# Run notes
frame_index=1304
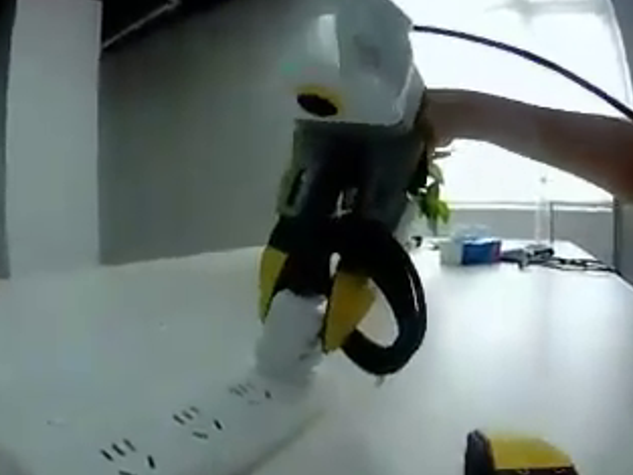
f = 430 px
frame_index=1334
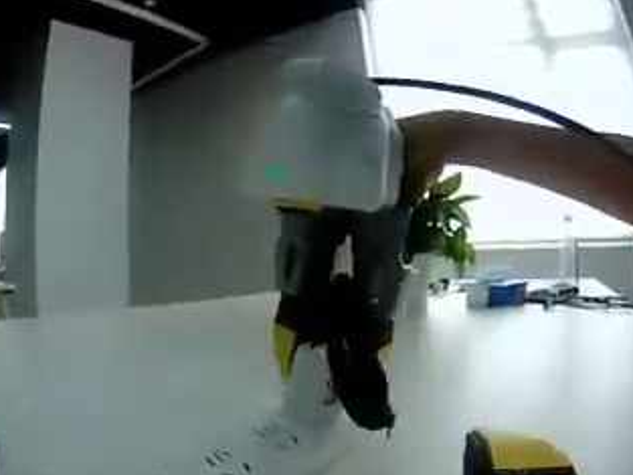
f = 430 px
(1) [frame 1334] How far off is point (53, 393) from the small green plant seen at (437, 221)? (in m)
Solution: 0.84 m
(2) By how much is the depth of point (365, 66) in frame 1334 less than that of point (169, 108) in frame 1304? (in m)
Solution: 0.50 m
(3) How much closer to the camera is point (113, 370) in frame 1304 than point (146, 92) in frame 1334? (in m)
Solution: 3.28 m
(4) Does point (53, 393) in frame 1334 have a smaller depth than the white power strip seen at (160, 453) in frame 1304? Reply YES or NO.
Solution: NO
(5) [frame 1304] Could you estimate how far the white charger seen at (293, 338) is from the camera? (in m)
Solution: 0.25 m
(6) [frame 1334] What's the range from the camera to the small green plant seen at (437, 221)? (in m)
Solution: 0.96 m
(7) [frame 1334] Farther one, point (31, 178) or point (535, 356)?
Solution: Point (31, 178)
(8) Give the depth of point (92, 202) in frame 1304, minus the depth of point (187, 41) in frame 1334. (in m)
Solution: -0.41 m
